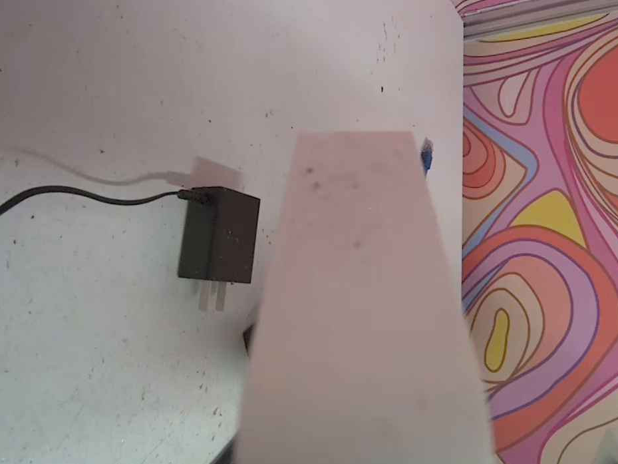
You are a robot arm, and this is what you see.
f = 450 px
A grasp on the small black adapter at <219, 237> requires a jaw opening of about 4 centimeters.
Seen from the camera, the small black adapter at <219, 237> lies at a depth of 24 centimeters.
